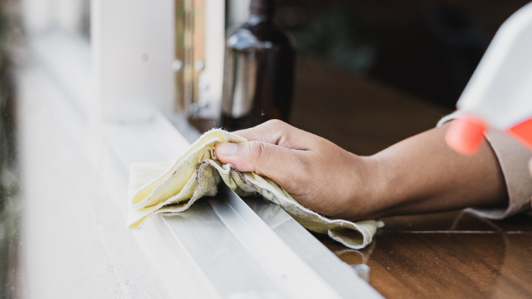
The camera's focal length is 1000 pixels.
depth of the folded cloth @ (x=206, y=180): 90.8 cm.
